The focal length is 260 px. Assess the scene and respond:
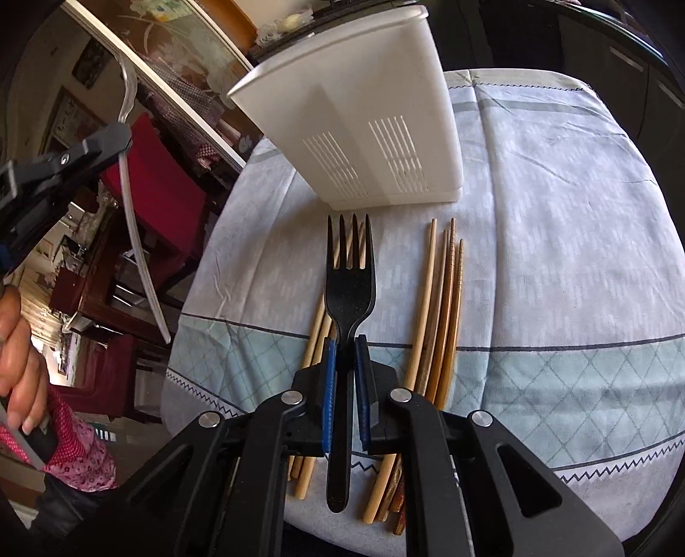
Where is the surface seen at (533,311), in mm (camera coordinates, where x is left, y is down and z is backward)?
(-132, 19, -144)

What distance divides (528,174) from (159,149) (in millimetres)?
1268

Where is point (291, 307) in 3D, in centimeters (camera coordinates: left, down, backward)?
(4.5, 2.3, -24.1)

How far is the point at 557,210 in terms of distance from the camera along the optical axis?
15.7cm

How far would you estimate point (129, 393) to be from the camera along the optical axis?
37.15 inches

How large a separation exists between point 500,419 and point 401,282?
0.13 meters

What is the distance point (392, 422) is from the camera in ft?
0.23

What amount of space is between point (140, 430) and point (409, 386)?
2.04m

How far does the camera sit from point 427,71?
103 millimetres

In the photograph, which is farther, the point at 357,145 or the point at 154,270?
the point at 154,270

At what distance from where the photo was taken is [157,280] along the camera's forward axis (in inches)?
41.02

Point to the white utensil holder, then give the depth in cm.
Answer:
[367, 128], 15.3 cm

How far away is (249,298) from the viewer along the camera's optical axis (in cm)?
27.1

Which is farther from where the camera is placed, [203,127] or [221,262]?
[203,127]

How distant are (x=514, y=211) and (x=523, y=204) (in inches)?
0.49

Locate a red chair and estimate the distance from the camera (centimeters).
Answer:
(150, 188), 79.1 centimeters

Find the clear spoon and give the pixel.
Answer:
(132,223)

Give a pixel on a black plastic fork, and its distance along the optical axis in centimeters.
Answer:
(350, 282), 14.2 centimeters

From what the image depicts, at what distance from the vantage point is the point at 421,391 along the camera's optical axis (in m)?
0.16

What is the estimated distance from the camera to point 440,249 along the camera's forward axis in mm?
196
